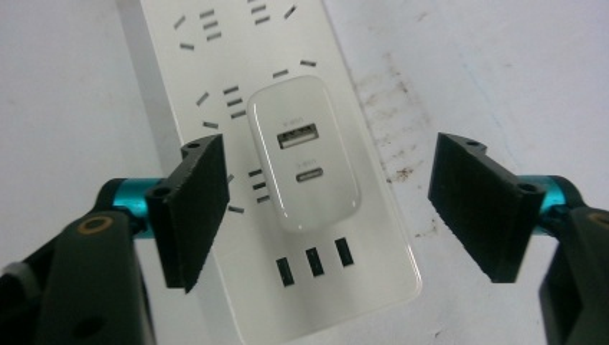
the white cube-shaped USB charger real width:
38 mm
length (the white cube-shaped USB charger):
69 mm
